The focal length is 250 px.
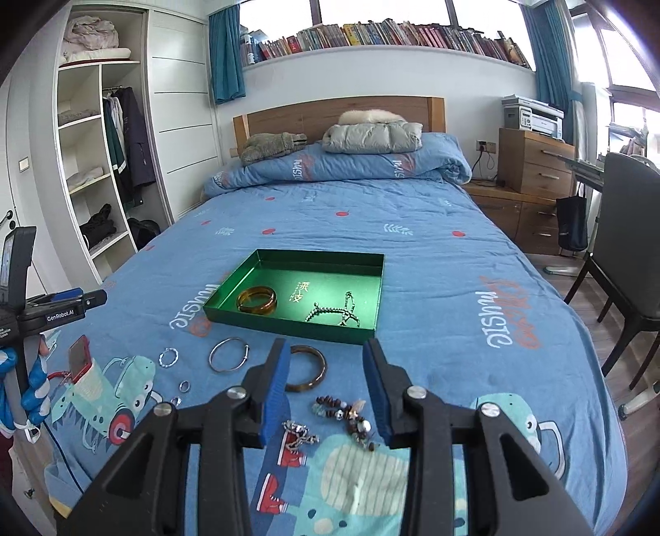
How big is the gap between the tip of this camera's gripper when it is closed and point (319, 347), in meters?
0.24

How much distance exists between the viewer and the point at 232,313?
1.308 ft

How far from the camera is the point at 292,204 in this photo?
1.01 m

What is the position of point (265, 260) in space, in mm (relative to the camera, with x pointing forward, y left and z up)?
(593, 147, 40)

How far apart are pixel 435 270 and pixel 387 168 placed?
0.91m

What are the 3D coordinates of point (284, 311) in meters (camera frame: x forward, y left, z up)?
(0.439, 0.074, -0.060)

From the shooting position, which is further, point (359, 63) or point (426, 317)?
point (359, 63)

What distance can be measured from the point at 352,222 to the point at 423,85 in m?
1.41

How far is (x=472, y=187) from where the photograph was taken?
4.300ft

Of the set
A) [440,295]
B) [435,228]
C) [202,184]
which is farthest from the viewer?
[202,184]

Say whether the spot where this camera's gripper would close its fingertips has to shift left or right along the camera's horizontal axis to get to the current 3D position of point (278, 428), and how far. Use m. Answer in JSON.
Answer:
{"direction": "left", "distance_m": 0.058}

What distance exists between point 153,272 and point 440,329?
76.8 centimetres

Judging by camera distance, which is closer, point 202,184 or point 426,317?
point 426,317

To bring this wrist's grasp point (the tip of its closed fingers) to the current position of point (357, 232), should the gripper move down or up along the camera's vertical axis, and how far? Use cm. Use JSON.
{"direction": "up", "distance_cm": 16.4}

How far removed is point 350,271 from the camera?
52.5 centimetres

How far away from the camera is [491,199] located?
4.249 ft

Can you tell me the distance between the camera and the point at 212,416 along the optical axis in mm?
63

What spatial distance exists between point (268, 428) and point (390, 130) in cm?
142.4

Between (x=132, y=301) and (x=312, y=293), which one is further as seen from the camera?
(x=132, y=301)

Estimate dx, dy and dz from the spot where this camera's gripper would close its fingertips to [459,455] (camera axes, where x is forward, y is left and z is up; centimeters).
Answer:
(6.8, -14.4, -15.9)

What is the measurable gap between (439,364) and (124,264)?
1.10 metres

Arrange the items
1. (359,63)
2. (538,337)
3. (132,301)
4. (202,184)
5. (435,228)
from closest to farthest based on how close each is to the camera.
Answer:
(538,337) < (132,301) < (435,228) < (359,63) < (202,184)

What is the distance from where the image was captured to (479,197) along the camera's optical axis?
1.31m

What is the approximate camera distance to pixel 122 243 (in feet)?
3.92

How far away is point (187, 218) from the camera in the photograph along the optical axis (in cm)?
109.7

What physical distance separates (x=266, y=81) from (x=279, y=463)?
7.084ft

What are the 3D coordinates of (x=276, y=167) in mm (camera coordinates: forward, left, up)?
(1329, 288, 629)
